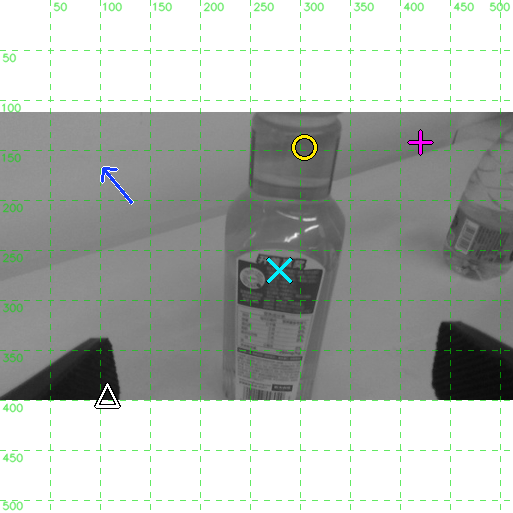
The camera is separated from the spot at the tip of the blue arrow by 40.8cm.
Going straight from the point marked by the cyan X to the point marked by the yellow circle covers 5.7cm.
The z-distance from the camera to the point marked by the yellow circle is 17.5cm.
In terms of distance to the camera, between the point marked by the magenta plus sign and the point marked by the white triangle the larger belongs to the point marked by the magenta plus sign.
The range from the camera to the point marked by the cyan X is 19.1cm.
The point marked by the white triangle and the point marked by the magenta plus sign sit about 72.9cm from each other.
